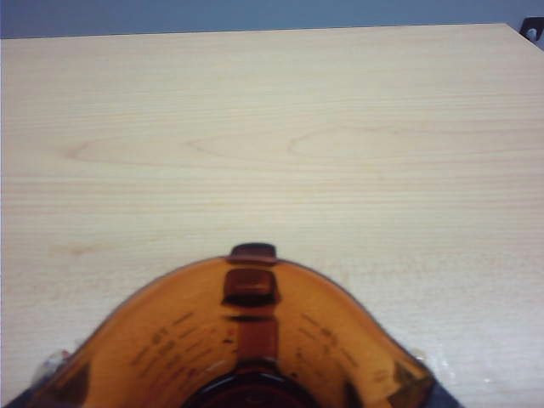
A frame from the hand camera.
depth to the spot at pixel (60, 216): 7.4 in
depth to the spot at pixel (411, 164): 8.4 in
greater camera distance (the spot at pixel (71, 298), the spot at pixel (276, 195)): the spot at pixel (276, 195)
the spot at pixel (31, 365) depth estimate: 5.2 in
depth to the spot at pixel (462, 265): 6.4 in
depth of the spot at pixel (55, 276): 6.3 in
